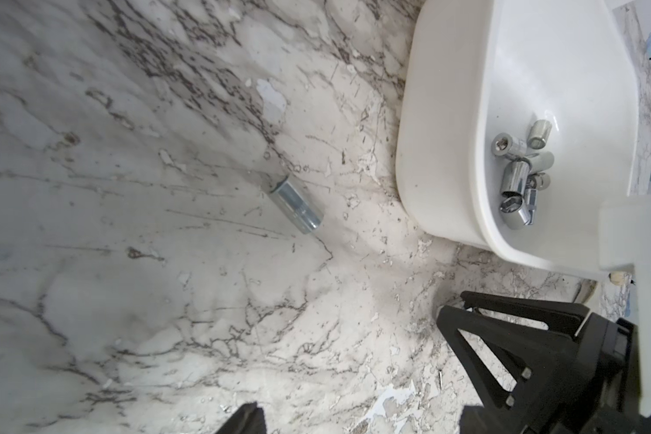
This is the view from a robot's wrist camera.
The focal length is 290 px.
| horizontal and vertical TCP correction for the matt silver socket at pixel x=541, y=128 (inches) | right: 6, up: 2 |
| the matt silver socket at pixel x=541, y=128 depth along approach from the gripper tips (inches) | 9 |
